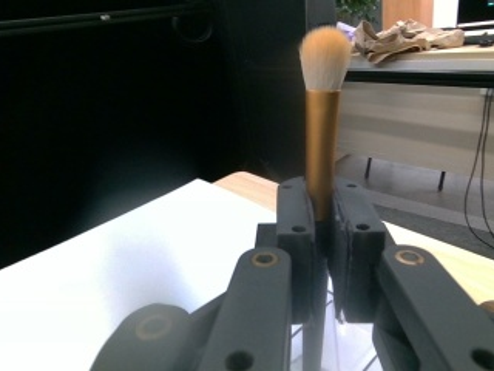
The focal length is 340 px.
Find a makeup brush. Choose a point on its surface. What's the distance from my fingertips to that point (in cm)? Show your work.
Where the fingertips would meet: pixel (313, 204), depth: about 11.2 cm
Makeup brush: pixel (323, 116), depth: about 8.8 cm
Forward = object depth - fingertip depth = 8.8 - 11.2 = -2.4 cm
Right of the fingertips: about 0.1 cm
Down from the fingertips: about -2.4 cm
Straight-line distance = sqrt(forward^2 + right^2 + down^2) = sqrt((-2.4)^2 + 0.1^2 + (-2.4)^2) = 3.4 cm
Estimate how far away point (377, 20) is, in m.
2.187
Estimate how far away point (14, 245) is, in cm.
102.8
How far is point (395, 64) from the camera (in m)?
1.286
